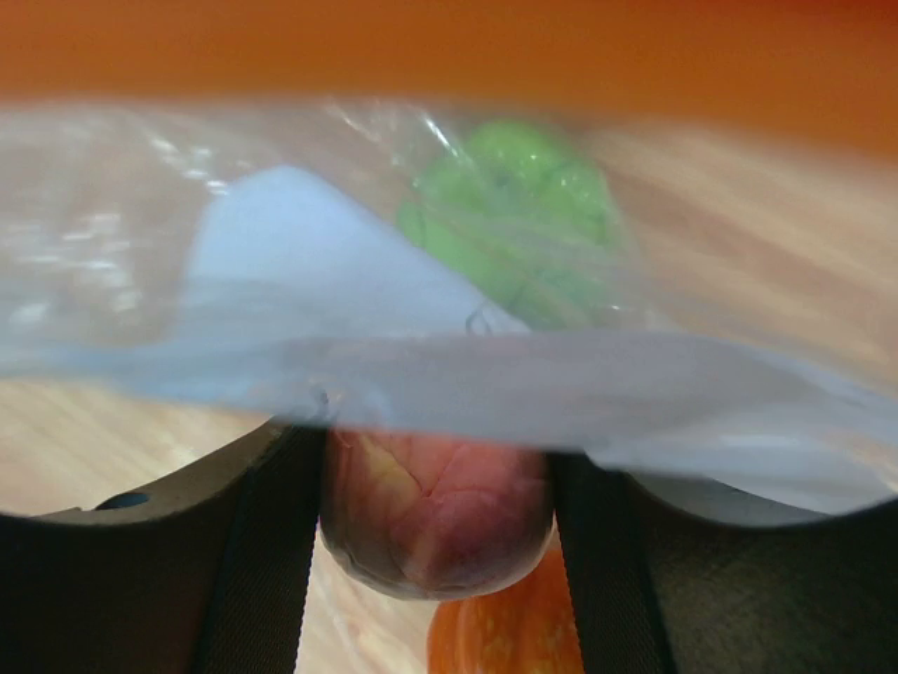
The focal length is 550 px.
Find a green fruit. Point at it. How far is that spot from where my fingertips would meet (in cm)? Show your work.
Where the fingertips would meet: at (439, 409), depth ≈ 14.9 cm
Green fruit: at (510, 207), depth ≈ 20.2 cm
Forward = object depth - fingertip depth = 20.2 - 14.9 = 5.3 cm
Right of the fingertips ≈ 2.6 cm
Down from the fingertips ≈ -6.8 cm
Straight-line distance = sqrt(forward^2 + right^2 + down^2) = sqrt(5.3^2 + 2.6^2 + (-6.8)^2) = 9.0 cm
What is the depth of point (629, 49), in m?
0.20
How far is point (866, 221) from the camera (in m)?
0.18
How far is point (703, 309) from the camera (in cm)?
18.9
